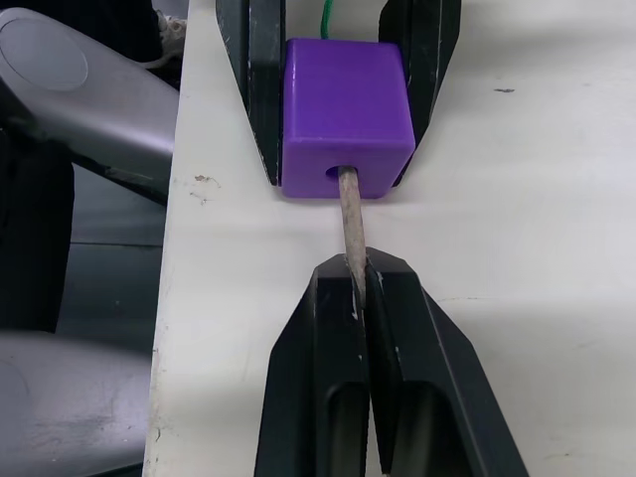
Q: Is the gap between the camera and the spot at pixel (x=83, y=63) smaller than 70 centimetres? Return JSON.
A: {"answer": true}
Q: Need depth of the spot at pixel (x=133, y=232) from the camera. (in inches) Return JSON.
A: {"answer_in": 30.5}
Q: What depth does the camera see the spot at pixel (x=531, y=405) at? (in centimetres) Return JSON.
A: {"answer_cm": 8.9}
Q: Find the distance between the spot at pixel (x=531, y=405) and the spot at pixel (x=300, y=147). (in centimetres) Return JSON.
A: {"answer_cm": 8.0}
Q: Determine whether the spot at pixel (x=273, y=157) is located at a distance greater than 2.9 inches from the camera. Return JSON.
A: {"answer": true}
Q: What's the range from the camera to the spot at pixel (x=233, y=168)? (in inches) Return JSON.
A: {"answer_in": 4.4}
